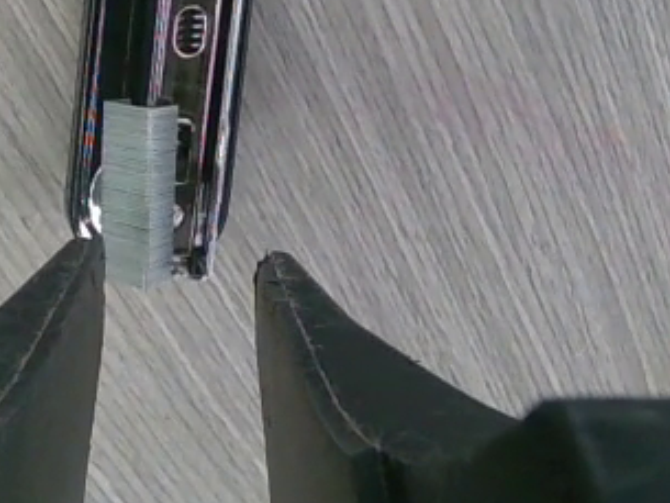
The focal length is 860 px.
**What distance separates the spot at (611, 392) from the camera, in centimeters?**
Around 26.9cm.

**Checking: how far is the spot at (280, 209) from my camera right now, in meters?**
Roughly 0.208m.

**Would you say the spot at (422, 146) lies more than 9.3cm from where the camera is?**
yes

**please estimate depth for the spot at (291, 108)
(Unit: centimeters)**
I'd estimate 19.8cm.

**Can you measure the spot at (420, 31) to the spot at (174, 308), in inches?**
It comes to 3.5in.

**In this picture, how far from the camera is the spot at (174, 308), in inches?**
It's about 8.2in away.

